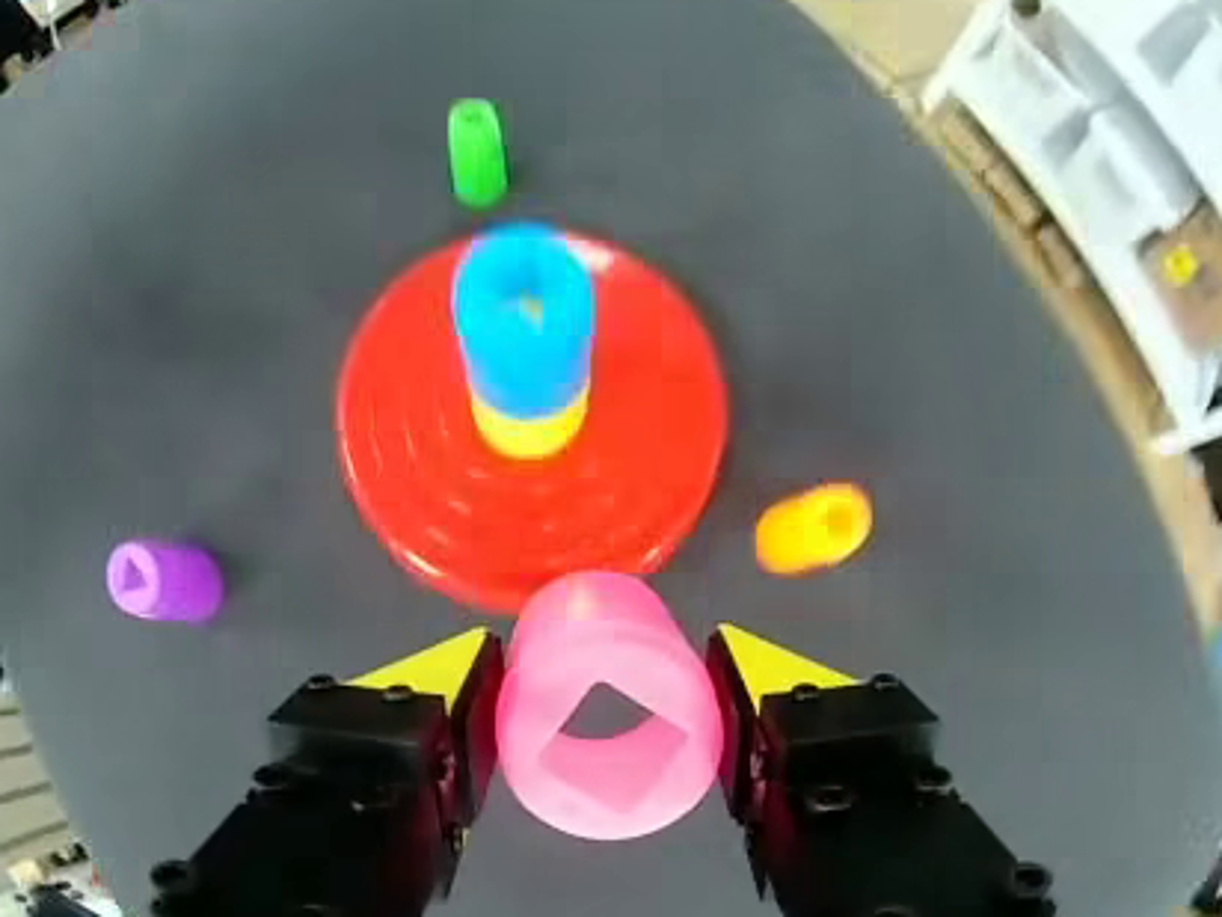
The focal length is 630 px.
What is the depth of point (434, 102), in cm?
33.1
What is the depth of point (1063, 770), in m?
0.26
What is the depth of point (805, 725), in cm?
7.5
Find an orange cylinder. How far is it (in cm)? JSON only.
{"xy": [811, 523], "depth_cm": 23.7}
